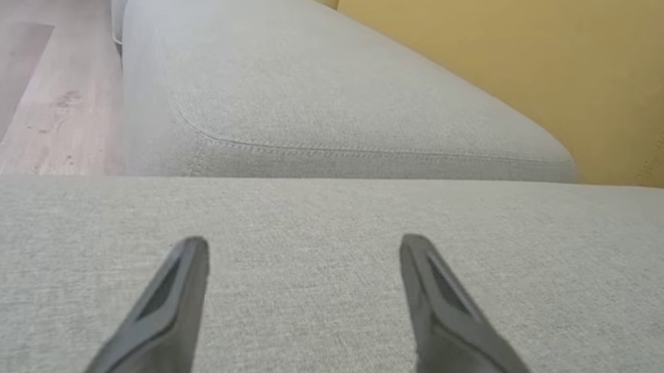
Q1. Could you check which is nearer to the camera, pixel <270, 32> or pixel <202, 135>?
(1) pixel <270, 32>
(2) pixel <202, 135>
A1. 2

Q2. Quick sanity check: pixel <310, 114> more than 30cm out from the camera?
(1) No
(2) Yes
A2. 2

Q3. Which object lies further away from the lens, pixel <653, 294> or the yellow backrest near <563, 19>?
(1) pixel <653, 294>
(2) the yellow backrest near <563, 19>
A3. 2

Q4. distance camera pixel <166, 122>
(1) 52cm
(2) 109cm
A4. 1

